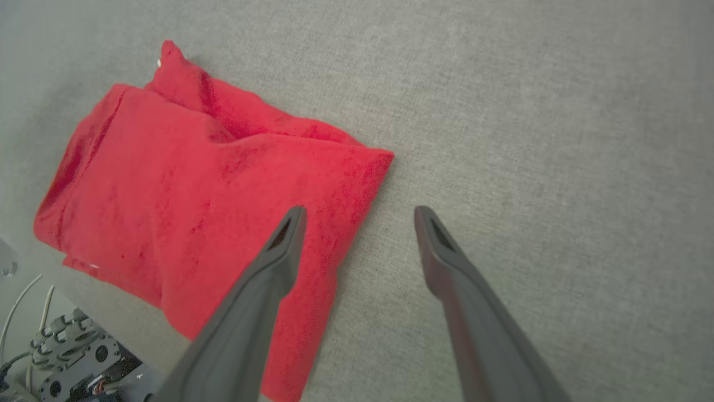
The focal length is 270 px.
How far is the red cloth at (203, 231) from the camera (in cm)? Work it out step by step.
Real size ≈ 14.8 cm
Opposite edges: (163, 312), (268, 104)
Size in the image = √((268 − 163)² + (312 − 104)²) = 233 px
Depth = focal length × real size ÷ size in the image = 270 × 14.8 ÷ 233 = 17.2 cm
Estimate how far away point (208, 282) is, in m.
0.155
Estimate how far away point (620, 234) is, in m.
0.148
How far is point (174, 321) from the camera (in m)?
0.155
